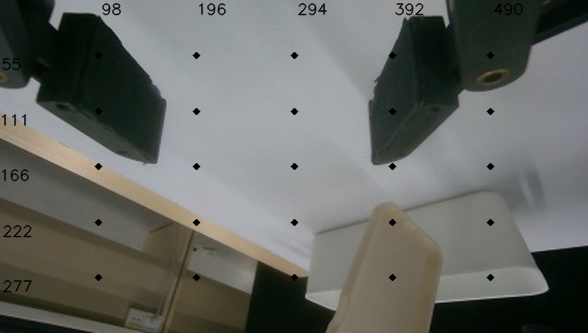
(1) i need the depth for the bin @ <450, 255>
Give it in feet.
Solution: 1.1 feet
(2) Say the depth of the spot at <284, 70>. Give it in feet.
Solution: 0.8 feet
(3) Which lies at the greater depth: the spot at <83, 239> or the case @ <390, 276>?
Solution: the spot at <83, 239>
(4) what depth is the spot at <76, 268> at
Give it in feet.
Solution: 4.6 feet
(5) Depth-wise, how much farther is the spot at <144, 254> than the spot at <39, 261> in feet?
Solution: 1.2 feet
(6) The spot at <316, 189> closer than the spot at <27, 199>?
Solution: yes
